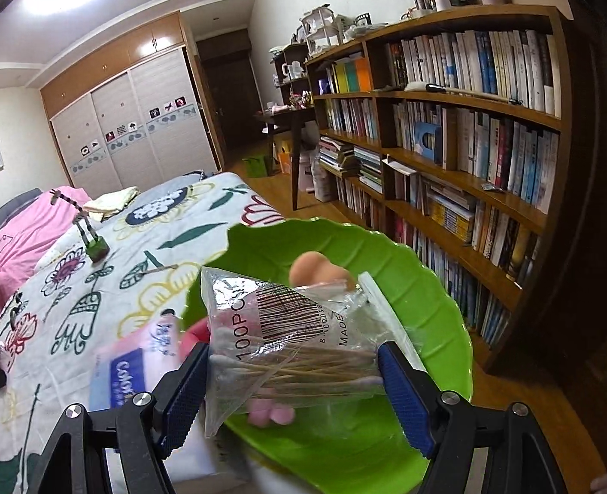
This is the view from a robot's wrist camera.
The distance between the camera and point 440,89 comes out to 64.2 cm.
The distance between the camera and point 499,213 comes out to 62.5 cm.
The distance between the camera and point 145,151 comes out to 301.7 cm.
The distance between the camera and point 275,455 comes out to 10.3 cm.
The distance between the camera and point 272,82 comes out to 360.6 cm.
The distance between the camera and point 290,451 comes out to 11.2 cm.
